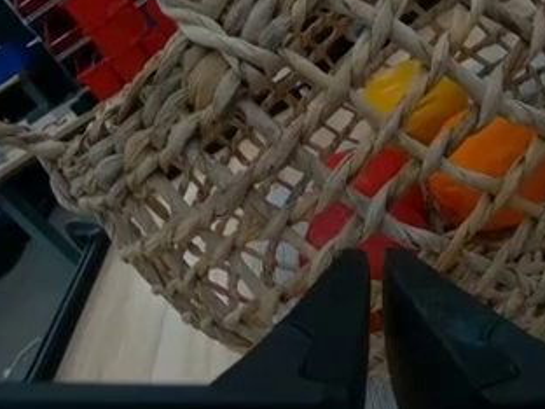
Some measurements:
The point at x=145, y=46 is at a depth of 220 cm.
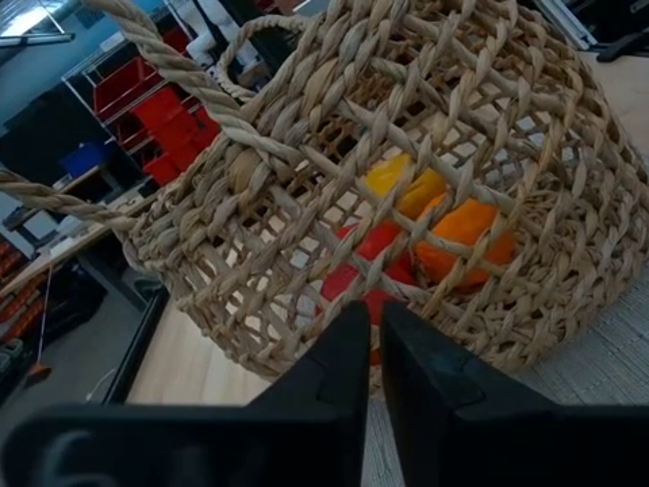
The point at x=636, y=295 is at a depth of 26 cm.
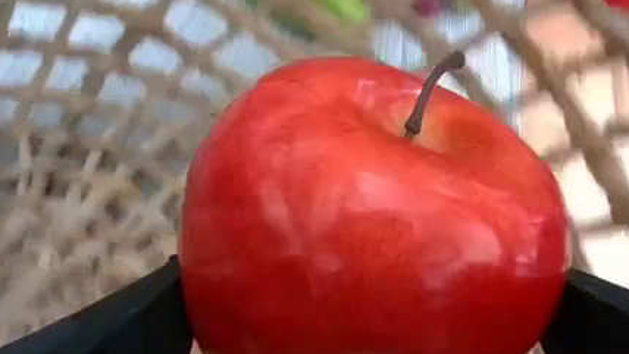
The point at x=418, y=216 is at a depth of 8 cm.
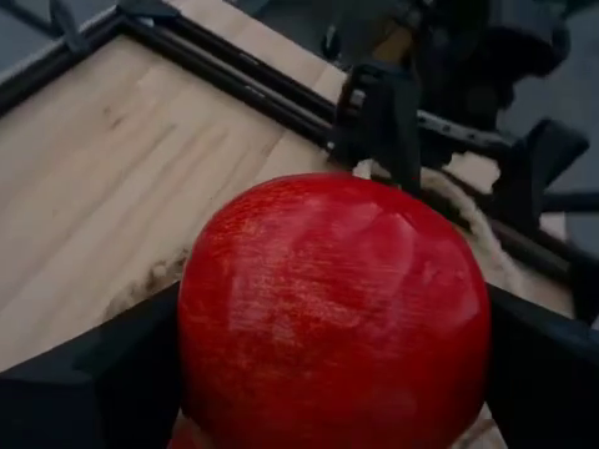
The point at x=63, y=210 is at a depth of 37 cm.
